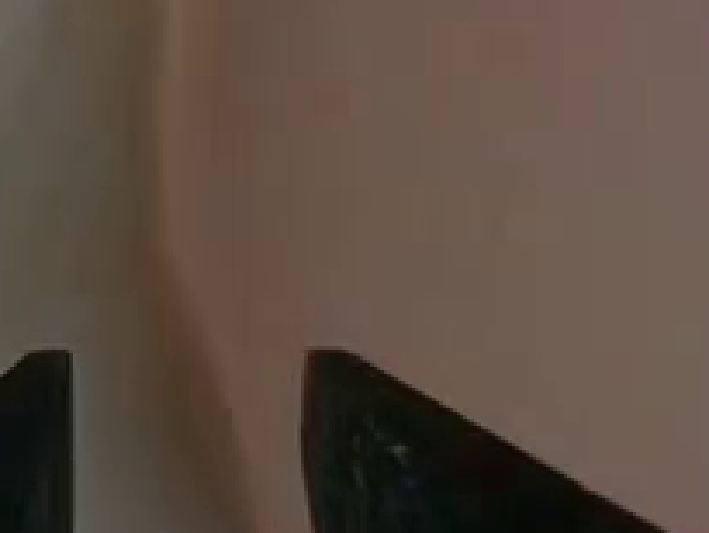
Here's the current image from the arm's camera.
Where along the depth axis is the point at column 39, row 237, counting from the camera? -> 12.0 centimetres
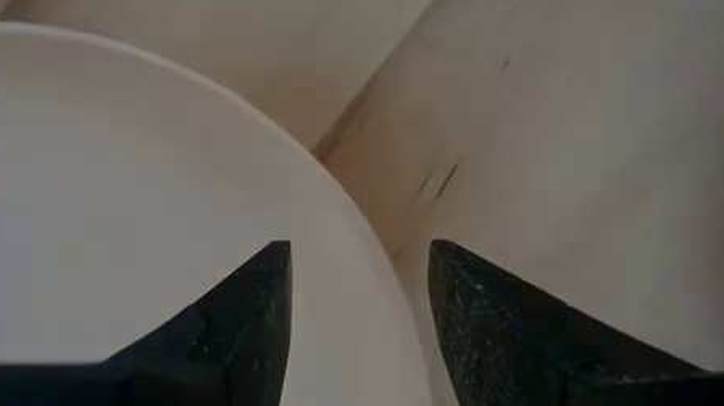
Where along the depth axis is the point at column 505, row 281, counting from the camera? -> 8.7 centimetres
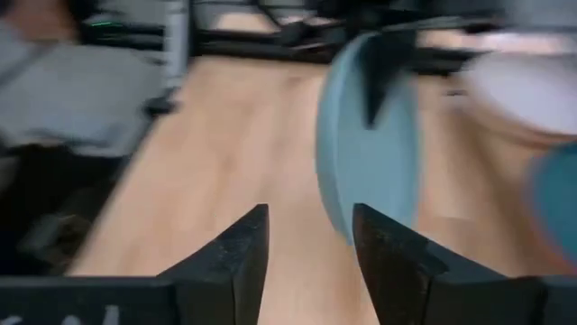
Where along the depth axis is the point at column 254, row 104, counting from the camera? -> 51.8 centimetres
